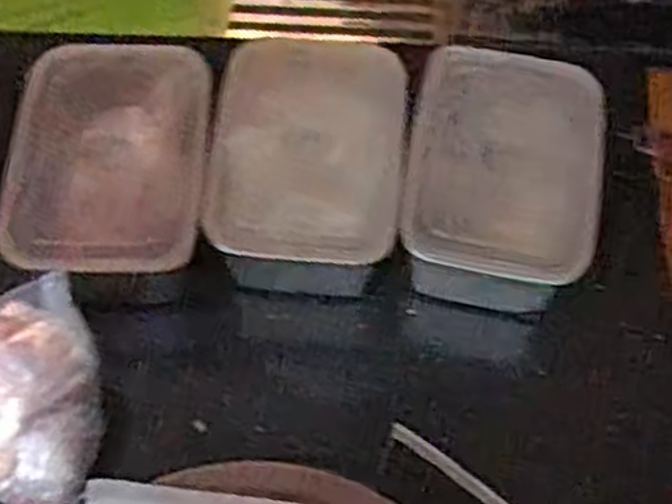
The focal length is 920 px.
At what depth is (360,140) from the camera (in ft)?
2.40

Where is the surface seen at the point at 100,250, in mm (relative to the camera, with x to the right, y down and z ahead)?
(-173, -1, 677)

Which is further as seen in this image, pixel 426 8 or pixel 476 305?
pixel 426 8

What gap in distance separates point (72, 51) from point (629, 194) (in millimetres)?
496

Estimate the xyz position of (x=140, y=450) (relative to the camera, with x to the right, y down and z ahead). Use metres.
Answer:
(-0.146, 0.148, 0.682)

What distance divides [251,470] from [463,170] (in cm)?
28.5

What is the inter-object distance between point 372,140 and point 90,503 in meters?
0.34

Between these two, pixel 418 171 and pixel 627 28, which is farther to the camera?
pixel 627 28

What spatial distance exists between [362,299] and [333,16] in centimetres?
130.8

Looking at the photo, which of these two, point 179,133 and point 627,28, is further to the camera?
point 627,28

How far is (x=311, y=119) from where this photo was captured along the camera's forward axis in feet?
2.42

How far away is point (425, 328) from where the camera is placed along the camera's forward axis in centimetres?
72.3

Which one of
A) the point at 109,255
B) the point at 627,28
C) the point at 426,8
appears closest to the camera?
the point at 109,255

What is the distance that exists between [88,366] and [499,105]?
38.1cm

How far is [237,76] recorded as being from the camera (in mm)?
743

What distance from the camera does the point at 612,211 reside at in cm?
82.1

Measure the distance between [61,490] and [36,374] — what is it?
8.5 centimetres

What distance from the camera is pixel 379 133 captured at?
0.73m

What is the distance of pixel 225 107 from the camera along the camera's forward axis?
2.410 ft

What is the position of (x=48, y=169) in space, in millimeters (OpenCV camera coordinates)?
(-217, -62, 692)

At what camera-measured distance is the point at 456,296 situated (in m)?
0.73

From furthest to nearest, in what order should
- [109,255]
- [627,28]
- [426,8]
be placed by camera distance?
[426,8], [627,28], [109,255]

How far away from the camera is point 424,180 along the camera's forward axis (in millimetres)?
718
